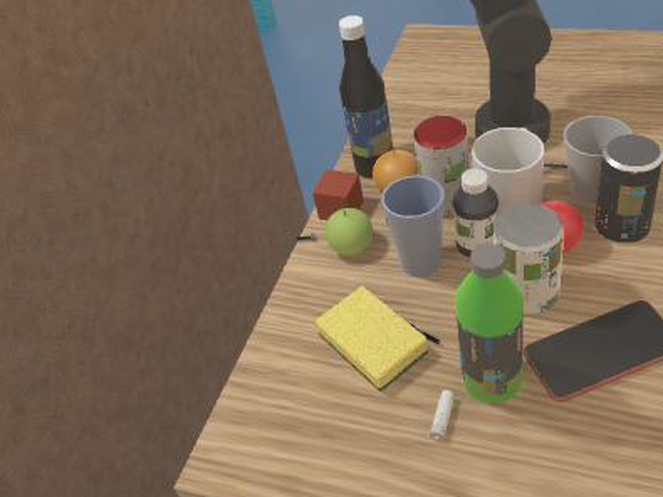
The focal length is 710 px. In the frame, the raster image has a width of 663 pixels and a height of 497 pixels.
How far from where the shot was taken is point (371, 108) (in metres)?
0.929

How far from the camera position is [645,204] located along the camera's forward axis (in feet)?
2.621

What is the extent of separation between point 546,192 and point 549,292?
204 mm

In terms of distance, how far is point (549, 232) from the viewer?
73.5 centimetres

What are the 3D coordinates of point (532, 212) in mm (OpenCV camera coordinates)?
(218, -39, 759)

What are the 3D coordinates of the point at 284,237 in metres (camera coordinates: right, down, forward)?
(-0.108, -0.027, 1.696)

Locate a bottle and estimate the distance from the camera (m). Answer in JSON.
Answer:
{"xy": [474, 212], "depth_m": 0.820}

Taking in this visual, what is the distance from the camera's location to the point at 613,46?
1144 mm

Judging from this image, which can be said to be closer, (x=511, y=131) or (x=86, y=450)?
(x=511, y=131)

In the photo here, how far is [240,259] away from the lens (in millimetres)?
1504

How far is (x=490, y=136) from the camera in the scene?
2.910 feet

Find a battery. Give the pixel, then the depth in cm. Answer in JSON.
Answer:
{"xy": [442, 415], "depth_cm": 72.0}

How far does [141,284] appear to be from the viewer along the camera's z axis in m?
1.193

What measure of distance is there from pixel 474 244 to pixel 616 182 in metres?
0.180

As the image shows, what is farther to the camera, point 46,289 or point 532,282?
point 46,289

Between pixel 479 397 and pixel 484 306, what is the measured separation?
0.141 m

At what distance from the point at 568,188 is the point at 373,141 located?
10.58 inches

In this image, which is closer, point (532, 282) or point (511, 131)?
point (532, 282)

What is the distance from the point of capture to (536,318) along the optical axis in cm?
79.7

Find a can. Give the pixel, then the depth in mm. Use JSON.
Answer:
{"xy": [442, 155], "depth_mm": 856}
